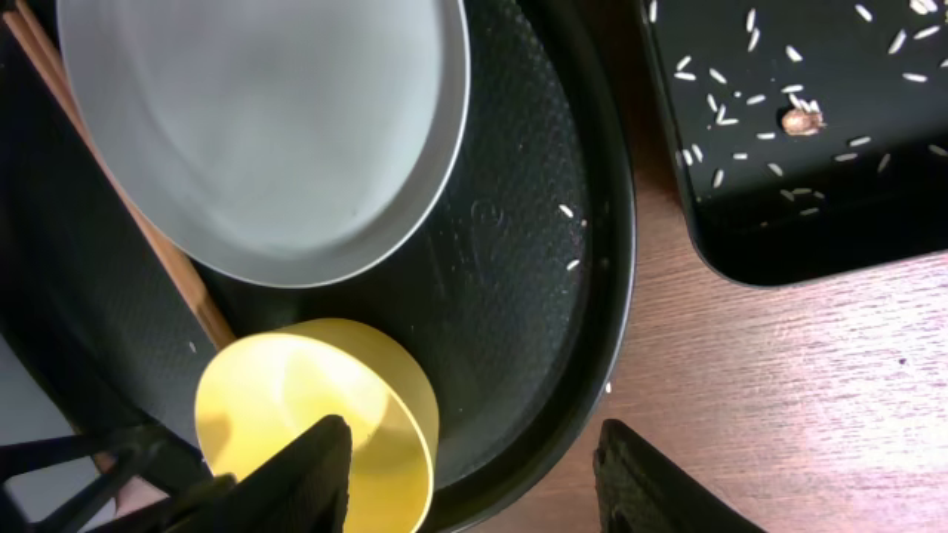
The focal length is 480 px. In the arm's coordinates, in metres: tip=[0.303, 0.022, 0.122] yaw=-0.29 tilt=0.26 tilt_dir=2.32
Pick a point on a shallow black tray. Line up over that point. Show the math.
Shallow black tray: at (877, 224)
Going straight down, the gripper lands at: (536, 262)
Error right in the image ≈ 0.120 m
Error up in the image ≈ 0.028 m
Image right, in the arm's axes = (cos(yaw), sin(yaw)) = (cos(-0.29), sin(-0.29)) = (0.958, -0.286)
Image up, in the arm's axes = (-sin(yaw), cos(yaw)) = (0.286, 0.958)
Move = error right × image right + error up × image up = 0.120 × (0.958, -0.286) + 0.028 × (0.286, 0.958) = (0.123, -0.007) m
New position = tip + move = (0.303, 0.022) + (0.123, -0.007) = (0.426, 0.015) m
Length of the move = √(0.123² + (-0.007)²) = 0.123 m
Lined up before the move (within 0.02 m)? 0.123 ≥ 0.02, so no
